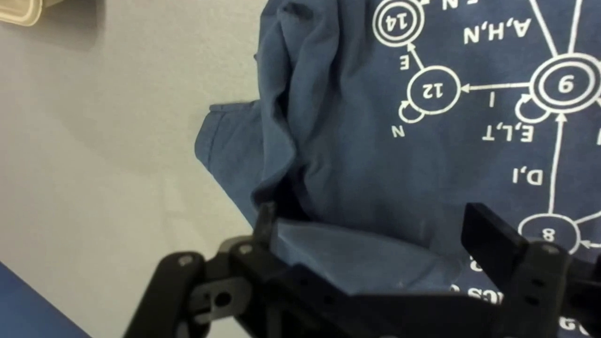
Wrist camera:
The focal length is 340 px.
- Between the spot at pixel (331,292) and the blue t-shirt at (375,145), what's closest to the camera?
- The spot at pixel (331,292) is closer to the camera.
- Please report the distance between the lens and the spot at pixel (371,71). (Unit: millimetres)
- Roughly 203mm.
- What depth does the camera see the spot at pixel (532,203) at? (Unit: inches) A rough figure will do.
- The spot at pixel (532,203) sits about 7in away.
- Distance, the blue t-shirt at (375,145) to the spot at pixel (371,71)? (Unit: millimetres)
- 44mm or so.
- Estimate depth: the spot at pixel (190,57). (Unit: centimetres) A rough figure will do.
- It's about 29cm away.
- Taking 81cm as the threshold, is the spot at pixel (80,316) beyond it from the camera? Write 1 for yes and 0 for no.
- 0
